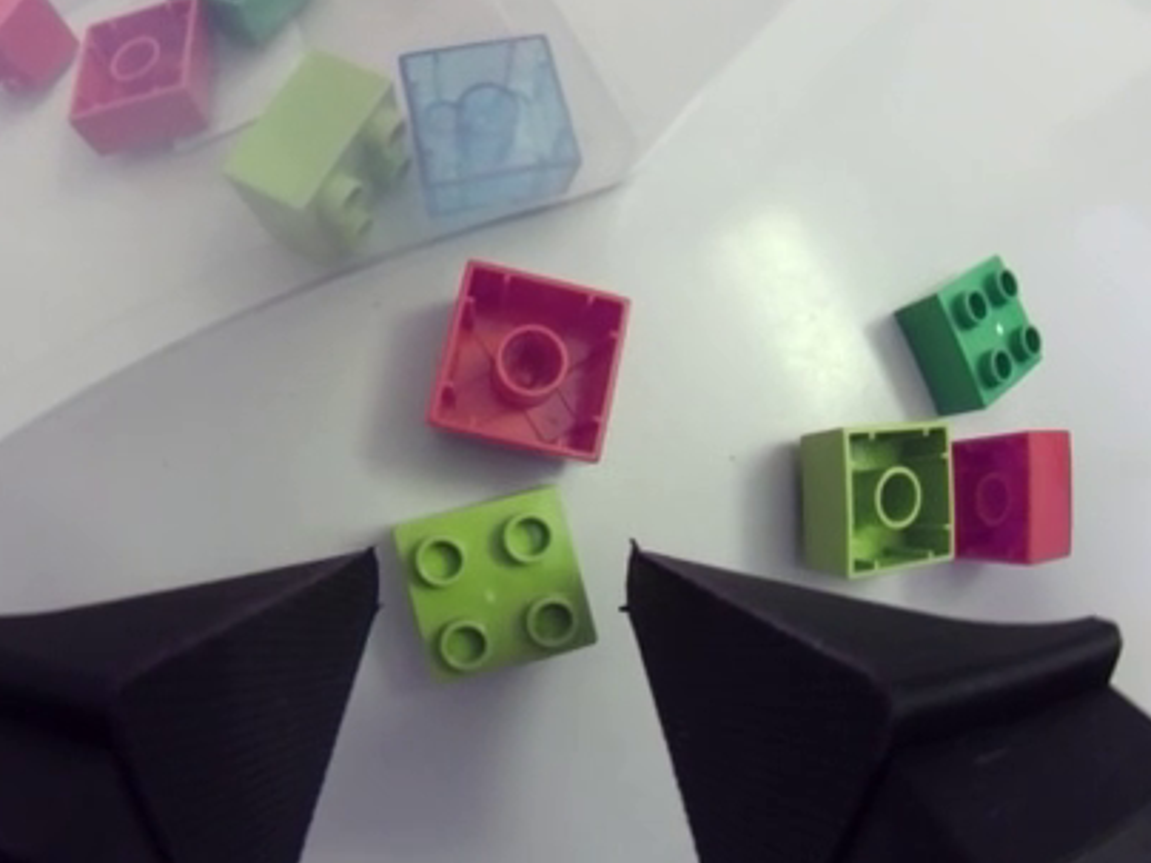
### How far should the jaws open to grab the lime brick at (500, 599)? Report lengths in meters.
About 0.031 m across.

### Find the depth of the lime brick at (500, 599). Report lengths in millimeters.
Approximately 114 mm.

